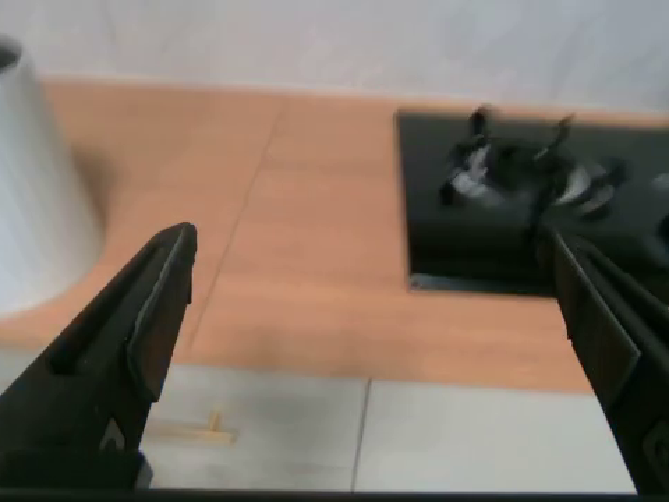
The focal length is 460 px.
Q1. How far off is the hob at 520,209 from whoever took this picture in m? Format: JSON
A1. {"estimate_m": 0.533}

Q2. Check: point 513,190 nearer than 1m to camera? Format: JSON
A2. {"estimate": true}

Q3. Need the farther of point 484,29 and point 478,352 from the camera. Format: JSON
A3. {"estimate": "point 484,29"}

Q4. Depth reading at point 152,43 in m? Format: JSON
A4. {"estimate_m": 0.821}

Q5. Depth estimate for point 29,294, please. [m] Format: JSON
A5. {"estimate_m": 0.398}

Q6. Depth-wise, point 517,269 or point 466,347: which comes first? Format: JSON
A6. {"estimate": "point 466,347"}

